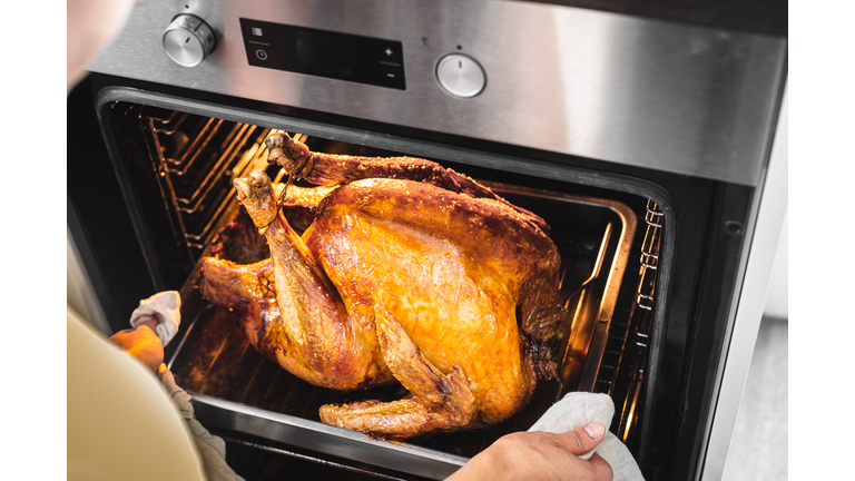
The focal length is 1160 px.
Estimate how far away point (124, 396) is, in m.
0.97
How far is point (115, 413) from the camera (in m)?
0.95
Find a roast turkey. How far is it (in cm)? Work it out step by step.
Pixel: (396, 290)
Edge pixels: (239, 199), (553, 353)
Size in the image = √((553 - 239)² + (353 - 199)²) = 350 px
Actual size ≈ 36.4 cm
Depth = focal length · actual size / size in the image = 1160 · 36.4 / 350 = 120.6 cm
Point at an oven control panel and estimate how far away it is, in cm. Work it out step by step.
Pixel: (324, 54)
Edge pixels: (244, 38), (403, 68)
Size in the image = √((403 - 244)² + (68 - 38)²) = 162 px
Actual size ≈ 14.0 cm
Depth = focal length · actual size / size in the image = 1160 · 14.0 / 162 = 100.2 cm
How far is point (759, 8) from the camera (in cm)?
91.1
